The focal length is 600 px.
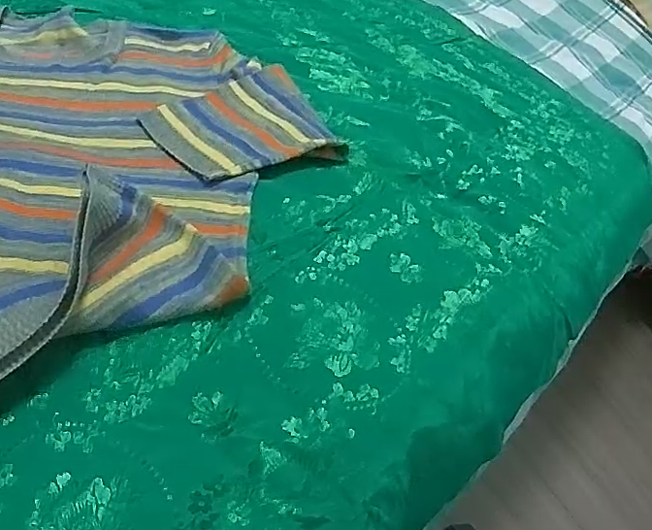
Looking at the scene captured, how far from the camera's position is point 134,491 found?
25.4 cm

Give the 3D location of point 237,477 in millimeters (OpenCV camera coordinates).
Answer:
(-41, 103, 278)

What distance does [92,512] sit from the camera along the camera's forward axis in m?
0.239

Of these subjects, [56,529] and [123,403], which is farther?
[123,403]

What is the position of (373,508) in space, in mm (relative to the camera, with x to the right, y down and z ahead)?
(29, 125, 299)

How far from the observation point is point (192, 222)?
398 mm

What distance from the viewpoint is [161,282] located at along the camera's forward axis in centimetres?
33.6

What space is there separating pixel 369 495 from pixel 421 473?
4.4cm

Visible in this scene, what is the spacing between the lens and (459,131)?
2.139ft

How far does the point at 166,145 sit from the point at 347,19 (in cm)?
47.0

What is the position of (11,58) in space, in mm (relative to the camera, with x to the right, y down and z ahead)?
(-278, -205, 485)

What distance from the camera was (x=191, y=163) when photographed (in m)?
0.447

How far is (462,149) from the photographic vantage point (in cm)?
61.9

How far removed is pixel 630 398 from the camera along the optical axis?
49.37 inches

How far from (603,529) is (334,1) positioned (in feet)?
3.318

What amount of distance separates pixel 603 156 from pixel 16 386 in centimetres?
80.0

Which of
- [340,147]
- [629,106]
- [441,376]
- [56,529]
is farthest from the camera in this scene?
[629,106]

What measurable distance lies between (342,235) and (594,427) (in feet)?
3.140

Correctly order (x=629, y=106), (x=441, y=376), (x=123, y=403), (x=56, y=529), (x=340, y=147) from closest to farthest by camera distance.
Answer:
(x=56, y=529)
(x=123, y=403)
(x=441, y=376)
(x=340, y=147)
(x=629, y=106)

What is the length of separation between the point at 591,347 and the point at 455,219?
3.206 feet

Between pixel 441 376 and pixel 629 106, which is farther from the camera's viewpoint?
pixel 629 106

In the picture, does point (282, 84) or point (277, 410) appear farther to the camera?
point (282, 84)

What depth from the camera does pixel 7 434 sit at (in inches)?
9.83
